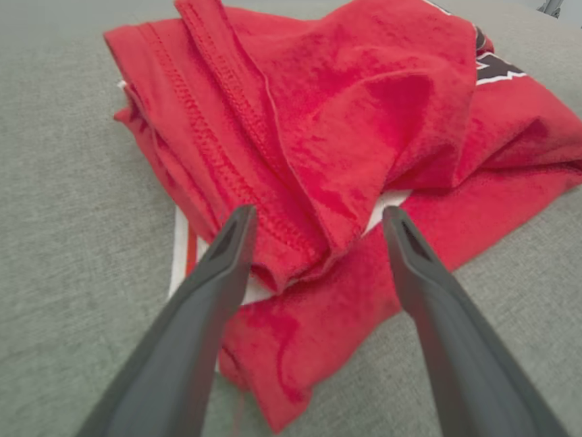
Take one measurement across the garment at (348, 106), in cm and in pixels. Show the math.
True size ≈ 17.1 cm
Edges: (173, 247), (459, 17)
Apparent size = √((459 − 173)² + (247 − 17)²) = 367 px
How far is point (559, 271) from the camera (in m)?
0.153
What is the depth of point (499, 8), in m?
0.411
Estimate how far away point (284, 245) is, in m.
0.107
